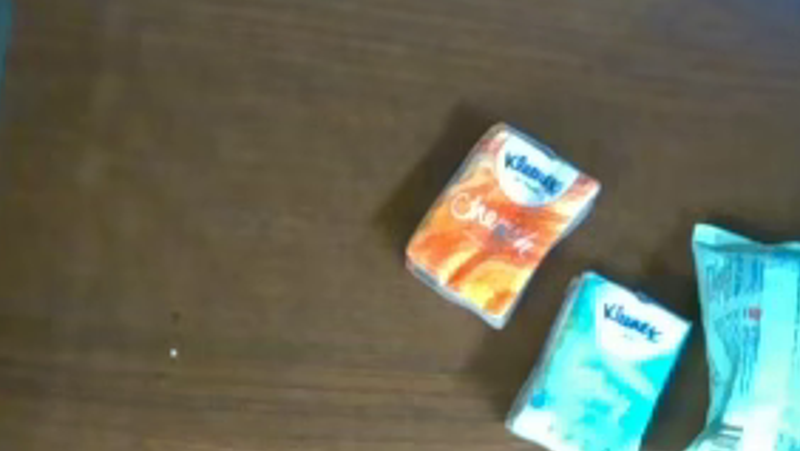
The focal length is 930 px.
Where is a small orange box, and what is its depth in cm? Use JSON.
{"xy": [512, 205], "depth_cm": 39.6}
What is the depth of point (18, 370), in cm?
40.1
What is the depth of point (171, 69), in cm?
43.0
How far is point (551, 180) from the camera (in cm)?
39.8
